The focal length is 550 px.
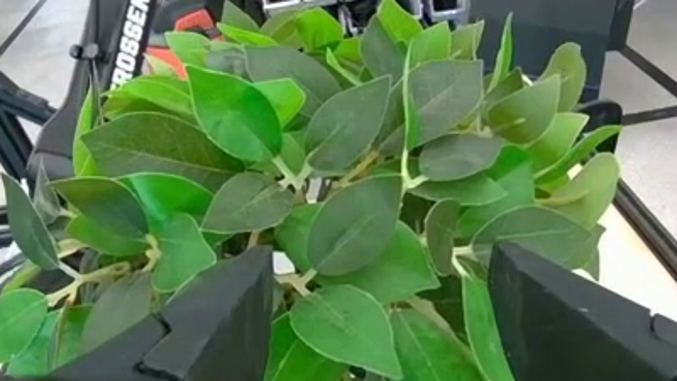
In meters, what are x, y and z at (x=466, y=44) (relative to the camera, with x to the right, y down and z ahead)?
(0.050, -0.058, 0.215)

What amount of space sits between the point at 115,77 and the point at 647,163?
6.533 ft

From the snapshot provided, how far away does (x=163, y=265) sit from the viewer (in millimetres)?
148

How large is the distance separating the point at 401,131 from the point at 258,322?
3.76 inches

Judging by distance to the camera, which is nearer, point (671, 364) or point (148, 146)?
point (671, 364)

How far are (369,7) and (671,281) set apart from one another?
6.394ft

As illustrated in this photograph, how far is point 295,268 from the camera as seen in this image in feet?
0.478

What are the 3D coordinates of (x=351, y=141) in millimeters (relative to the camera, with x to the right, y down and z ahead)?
(4, -14, 160)

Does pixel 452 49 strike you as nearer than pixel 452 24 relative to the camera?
Yes

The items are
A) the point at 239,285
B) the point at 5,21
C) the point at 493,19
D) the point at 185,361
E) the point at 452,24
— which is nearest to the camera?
the point at 185,361

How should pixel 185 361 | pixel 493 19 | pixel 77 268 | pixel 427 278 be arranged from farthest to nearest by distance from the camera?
pixel 493 19, pixel 77 268, pixel 427 278, pixel 185 361

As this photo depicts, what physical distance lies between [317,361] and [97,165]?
0.085m

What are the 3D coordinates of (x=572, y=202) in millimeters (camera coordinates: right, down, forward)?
(69, 3, 163)

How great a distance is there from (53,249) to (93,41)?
12.07 inches

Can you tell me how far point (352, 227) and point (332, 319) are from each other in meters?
0.026

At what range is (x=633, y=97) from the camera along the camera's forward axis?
89.34 inches

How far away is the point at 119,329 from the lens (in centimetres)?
14.5

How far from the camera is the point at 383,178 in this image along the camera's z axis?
0.143 metres

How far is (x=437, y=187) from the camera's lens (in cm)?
16.9

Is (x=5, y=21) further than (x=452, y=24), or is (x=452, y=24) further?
(x=5, y=21)

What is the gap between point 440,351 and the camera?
142 millimetres

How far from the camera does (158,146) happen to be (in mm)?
160

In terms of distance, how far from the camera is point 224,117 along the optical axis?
15.4cm
